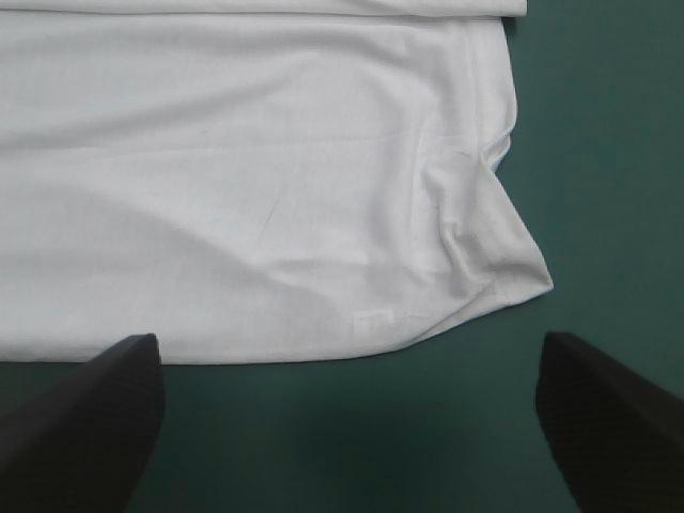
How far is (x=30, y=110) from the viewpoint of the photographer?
0.310 m

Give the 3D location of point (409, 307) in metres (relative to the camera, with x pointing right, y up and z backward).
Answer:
(0.035, -0.039, -0.272)

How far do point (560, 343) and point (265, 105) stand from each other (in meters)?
0.238

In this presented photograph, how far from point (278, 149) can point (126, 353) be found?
0.679 ft

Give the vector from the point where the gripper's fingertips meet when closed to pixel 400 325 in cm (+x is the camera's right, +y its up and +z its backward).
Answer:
(2.9, -1.6, -14.8)

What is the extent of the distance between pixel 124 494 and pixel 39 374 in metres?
0.203

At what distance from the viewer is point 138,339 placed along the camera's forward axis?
0.373 feet

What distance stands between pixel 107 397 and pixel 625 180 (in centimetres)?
28.4

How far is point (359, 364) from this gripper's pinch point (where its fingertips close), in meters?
0.153

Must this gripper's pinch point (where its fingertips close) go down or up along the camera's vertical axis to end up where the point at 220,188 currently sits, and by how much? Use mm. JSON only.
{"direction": "up", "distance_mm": 56}

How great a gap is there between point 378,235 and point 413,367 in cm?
7.1

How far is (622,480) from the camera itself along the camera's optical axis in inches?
3.52

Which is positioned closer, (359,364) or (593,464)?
(593,464)

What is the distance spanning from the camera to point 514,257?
260 mm

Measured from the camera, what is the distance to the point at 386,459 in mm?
259

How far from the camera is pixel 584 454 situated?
102 millimetres

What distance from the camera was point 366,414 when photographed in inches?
10.41

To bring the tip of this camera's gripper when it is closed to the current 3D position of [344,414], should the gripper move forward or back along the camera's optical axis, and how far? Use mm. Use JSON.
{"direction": "forward", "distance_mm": 142}

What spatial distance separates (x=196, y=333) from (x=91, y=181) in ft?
0.348

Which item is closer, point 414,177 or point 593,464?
point 593,464

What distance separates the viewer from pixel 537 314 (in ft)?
0.897

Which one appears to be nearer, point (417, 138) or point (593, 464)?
point (593, 464)

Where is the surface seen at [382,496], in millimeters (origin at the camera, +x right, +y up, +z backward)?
(20, -126, -253)

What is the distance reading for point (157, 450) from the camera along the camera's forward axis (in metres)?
0.262

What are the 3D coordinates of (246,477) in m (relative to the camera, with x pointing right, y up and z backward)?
(-0.046, -0.119, -0.258)
